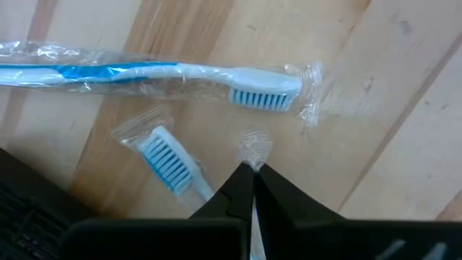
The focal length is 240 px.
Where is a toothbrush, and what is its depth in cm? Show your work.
Pixel: (169, 159)
Edges: (162, 181), (190, 157)
Size in pixels = sqrt((190 - 162)^2 + (181 - 157)^2) = 37 px
Physical size ≈ 1.7 cm
Distance from the camera = focal length * physical size / size in pixels = 240 * 1.7 / 37 = 11.0 cm
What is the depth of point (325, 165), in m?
0.116
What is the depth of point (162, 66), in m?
0.107
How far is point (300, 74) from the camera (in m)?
0.108
